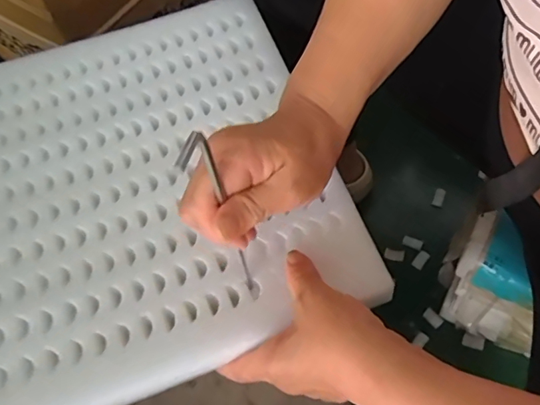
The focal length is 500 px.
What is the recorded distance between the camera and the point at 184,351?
0.342 meters

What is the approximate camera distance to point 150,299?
1.198ft

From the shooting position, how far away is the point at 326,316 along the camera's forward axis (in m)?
0.295

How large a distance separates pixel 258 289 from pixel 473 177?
21.13 inches

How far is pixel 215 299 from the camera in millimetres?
361

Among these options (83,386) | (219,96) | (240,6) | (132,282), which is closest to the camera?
(83,386)

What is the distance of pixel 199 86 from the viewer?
471 millimetres

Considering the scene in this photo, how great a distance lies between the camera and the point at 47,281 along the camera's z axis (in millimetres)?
382

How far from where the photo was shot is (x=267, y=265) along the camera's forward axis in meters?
0.369

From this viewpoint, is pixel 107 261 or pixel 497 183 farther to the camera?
pixel 107 261

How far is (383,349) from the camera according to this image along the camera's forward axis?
0.267 metres

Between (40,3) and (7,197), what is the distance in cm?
30.7

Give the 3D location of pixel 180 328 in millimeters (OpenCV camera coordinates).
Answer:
(-59, 87, 351)

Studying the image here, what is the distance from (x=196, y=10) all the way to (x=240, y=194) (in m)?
0.289

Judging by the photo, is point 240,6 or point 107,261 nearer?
point 107,261

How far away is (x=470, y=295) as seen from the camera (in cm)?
50.1

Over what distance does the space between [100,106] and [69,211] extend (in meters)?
0.109

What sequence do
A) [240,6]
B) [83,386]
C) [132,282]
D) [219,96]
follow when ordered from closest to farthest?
[83,386]
[132,282]
[219,96]
[240,6]

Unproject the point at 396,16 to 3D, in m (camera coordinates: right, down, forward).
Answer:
(0.088, -0.127, 0.339)

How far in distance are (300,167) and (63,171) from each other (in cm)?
22.4

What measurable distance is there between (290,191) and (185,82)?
217 millimetres

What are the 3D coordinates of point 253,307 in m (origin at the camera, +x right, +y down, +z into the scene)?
(-0.010, 0.075, 0.353)
